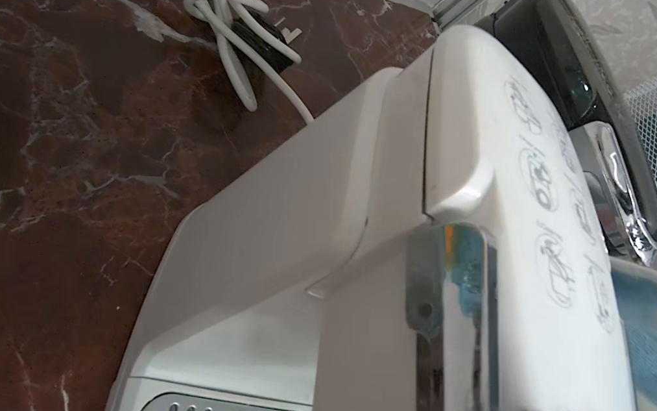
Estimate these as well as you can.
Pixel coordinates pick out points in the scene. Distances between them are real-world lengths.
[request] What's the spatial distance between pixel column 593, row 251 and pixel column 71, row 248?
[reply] 273 mm
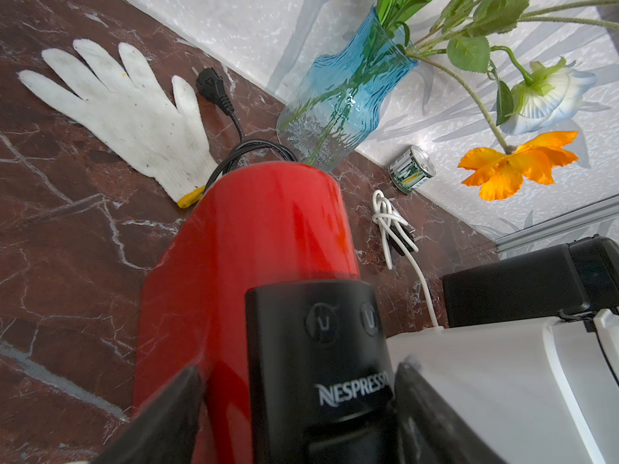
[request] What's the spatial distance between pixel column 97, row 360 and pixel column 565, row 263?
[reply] 583 mm
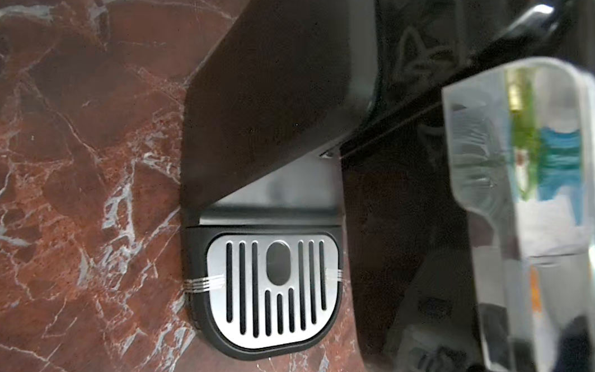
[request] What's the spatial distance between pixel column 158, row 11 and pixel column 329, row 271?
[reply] 217 mm
